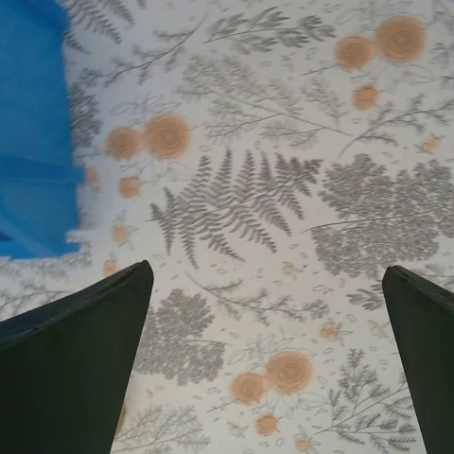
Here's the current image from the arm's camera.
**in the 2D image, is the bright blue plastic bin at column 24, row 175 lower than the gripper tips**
no

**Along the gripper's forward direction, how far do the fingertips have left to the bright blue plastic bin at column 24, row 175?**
about 111 mm

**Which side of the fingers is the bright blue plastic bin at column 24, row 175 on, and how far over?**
left 172 mm

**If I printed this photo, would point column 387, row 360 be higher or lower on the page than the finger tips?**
lower

